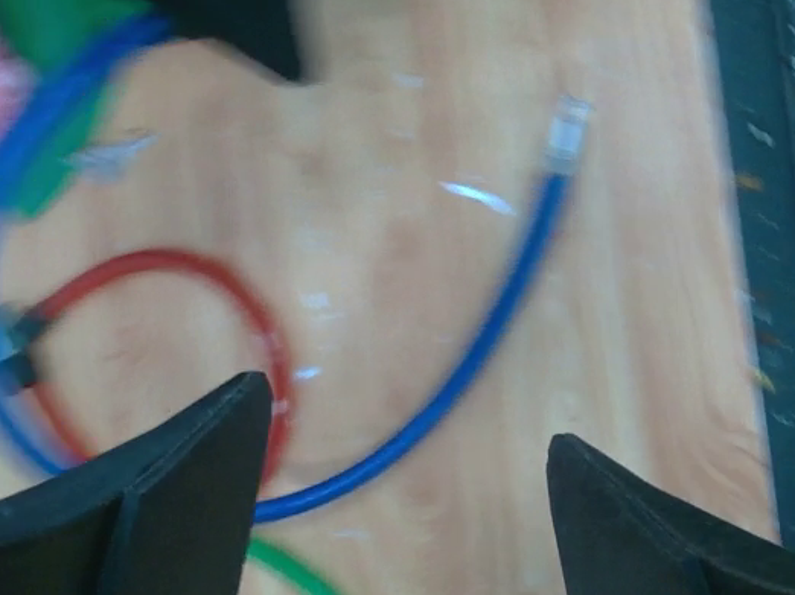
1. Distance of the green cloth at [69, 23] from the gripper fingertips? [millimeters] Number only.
405
